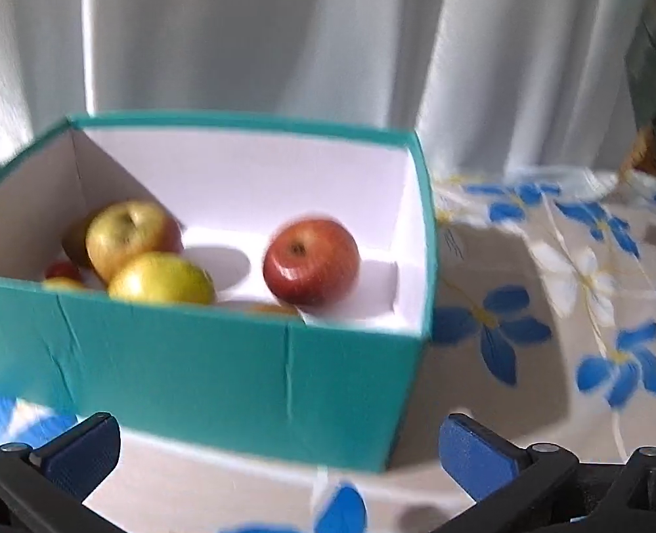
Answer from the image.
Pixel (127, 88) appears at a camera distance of 43.0 cm.
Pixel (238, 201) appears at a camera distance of 39.2 cm.
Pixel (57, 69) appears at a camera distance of 40.4 cm.
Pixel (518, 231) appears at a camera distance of 44.8 cm.
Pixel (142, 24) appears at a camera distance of 39.3 cm.
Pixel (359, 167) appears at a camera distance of 36.0 cm.
